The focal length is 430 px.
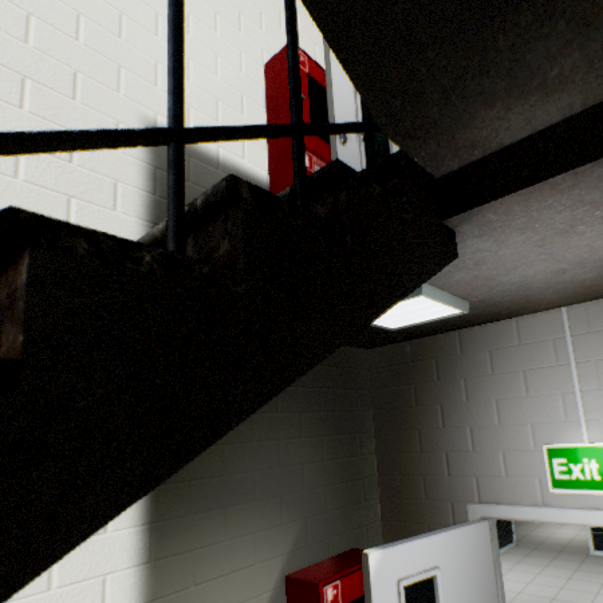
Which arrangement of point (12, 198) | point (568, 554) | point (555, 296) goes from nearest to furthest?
point (12, 198)
point (555, 296)
point (568, 554)

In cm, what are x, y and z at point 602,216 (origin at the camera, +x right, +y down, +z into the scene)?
(102, -28, 139)

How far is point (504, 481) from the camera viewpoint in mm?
2506

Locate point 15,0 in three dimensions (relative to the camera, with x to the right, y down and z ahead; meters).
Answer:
(-1.26, -1.32, 2.24)

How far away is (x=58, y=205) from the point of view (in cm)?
210

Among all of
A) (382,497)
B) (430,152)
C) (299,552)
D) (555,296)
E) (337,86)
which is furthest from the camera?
(382,497)

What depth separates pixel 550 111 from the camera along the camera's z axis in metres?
1.16

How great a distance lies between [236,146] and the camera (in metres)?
3.01

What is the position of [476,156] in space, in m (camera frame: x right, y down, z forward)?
(0.55, -0.44, 1.33)

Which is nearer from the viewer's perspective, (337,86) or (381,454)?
(337,86)

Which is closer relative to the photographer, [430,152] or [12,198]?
[430,152]

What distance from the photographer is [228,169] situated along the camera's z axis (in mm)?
2903

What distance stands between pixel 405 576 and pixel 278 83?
328cm

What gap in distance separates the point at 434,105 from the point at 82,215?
5.57ft

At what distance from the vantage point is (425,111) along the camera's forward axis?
116 centimetres

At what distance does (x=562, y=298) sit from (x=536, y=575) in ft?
22.7

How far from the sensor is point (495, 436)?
8.56ft

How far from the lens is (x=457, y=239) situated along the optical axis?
1531 millimetres

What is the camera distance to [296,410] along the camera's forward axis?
109 inches

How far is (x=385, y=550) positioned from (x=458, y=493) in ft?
2.93

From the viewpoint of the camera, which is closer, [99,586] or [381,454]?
[99,586]

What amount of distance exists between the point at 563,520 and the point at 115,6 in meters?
3.79

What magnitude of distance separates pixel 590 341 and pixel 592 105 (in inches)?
66.4
